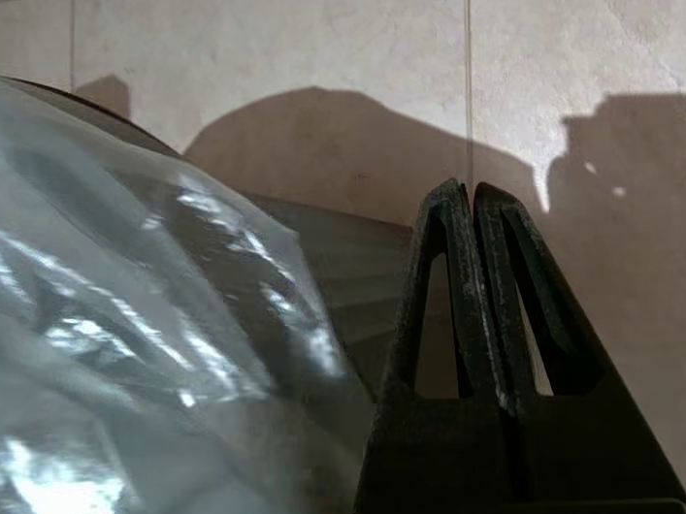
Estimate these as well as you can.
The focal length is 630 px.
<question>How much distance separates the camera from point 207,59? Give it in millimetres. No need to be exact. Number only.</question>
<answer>439</answer>
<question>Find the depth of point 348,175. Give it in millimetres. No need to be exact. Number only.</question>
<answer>393</answer>
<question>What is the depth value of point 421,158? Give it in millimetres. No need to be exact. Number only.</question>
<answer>369</answer>
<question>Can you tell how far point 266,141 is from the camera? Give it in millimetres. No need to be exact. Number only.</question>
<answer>419</answer>
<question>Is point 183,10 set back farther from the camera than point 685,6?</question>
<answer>Yes</answer>
